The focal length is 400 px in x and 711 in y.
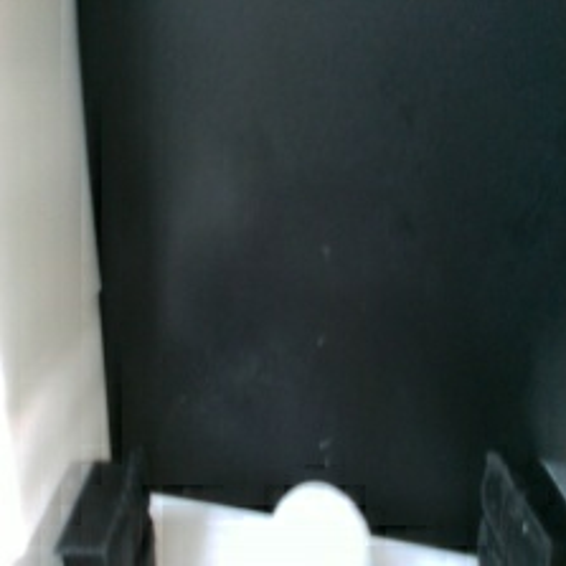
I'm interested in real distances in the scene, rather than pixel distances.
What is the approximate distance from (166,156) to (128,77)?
0.040 ft

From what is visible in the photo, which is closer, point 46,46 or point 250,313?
point 46,46

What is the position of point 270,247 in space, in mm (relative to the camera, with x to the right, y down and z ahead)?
(-3, -5, 91)

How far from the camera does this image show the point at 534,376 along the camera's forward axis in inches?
3.45

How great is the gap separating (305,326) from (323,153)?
2.3cm

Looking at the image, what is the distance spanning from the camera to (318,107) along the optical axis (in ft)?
0.27

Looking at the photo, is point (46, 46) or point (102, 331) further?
point (102, 331)

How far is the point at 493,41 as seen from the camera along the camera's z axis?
0.248 feet

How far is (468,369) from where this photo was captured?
3.52 inches

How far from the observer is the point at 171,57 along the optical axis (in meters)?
0.09

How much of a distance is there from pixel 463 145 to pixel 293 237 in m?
0.04

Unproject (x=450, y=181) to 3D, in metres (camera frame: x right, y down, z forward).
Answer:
(0.034, -0.012, 0.082)

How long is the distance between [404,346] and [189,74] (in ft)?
0.19

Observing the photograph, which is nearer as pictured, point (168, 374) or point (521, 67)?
point (521, 67)

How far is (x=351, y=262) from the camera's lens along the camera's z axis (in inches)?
3.48

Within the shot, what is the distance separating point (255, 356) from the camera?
0.317 ft

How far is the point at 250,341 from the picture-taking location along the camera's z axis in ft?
0.32

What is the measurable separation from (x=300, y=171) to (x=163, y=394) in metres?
0.05

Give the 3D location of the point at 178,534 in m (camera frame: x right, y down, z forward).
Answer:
(-0.024, 0.033, 0.095)

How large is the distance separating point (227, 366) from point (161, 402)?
19mm

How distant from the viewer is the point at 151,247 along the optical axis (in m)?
0.10
